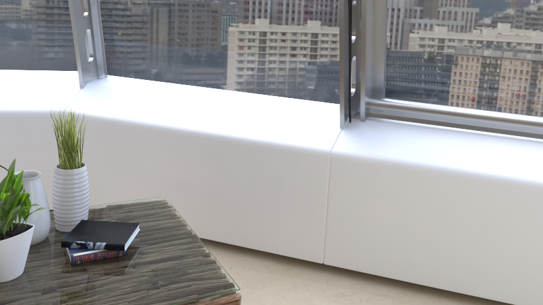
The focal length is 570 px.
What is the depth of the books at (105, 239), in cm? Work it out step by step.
Endpoints: (61, 243), (139, 230)
Physical size ≈ 28.7 cm
Size in pixels = sqrt((139 - 61)^2 + (243 - 230)^2) = 79 px
Distance from the camera = focal length * physical size / size in pixels = 570 * 28.7 / 79 = 207.1 cm
